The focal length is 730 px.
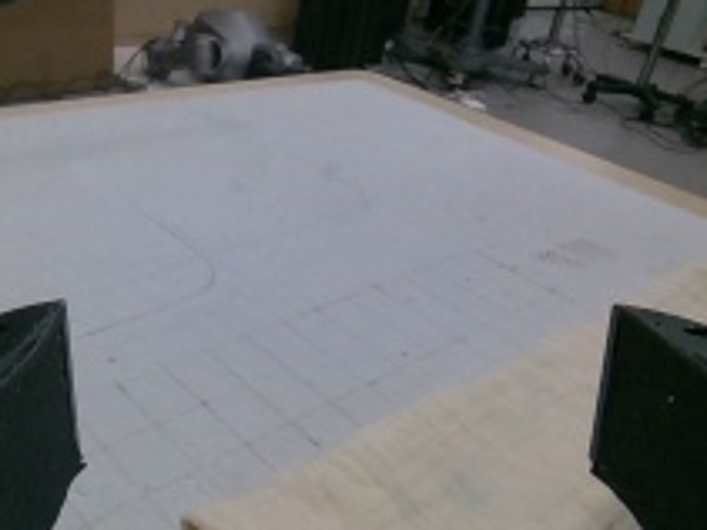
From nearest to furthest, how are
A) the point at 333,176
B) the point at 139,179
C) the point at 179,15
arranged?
1. the point at 139,179
2. the point at 333,176
3. the point at 179,15

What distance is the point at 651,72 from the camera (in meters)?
3.664

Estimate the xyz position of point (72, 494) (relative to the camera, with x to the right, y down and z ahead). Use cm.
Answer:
(-8.2, 6.7, 20.0)

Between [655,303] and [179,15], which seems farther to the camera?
[179,15]

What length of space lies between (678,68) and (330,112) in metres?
3.946

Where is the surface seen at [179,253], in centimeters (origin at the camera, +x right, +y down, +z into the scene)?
(-8.2, -0.5, 33.6)

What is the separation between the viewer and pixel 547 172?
53.3 centimetres

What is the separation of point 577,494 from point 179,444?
122 millimetres

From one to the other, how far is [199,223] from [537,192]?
0.236 meters

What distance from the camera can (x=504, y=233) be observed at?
427mm

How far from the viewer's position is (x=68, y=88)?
2473 millimetres

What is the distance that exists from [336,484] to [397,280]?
0.533ft

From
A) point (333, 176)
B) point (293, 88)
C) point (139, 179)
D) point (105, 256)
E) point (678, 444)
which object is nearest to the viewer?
point (678, 444)

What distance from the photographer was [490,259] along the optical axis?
15.42 inches

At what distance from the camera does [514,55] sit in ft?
12.536

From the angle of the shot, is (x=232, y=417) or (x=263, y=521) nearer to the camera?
(x=263, y=521)

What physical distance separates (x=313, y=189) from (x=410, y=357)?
164mm

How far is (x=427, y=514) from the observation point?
202 mm

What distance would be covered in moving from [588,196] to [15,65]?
7.399 ft

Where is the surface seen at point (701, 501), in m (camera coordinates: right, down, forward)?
(0.039, 0.027, 0.085)

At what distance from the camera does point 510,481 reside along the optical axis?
22.0 centimetres

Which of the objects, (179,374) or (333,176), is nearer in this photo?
(179,374)

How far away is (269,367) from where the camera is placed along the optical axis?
0.894ft
